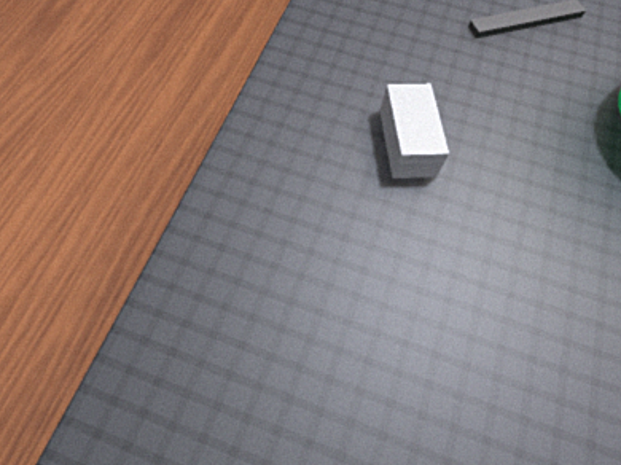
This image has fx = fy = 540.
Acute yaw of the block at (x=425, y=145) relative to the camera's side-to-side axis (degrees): 85
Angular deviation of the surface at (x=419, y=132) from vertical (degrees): 90
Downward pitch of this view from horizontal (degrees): 62
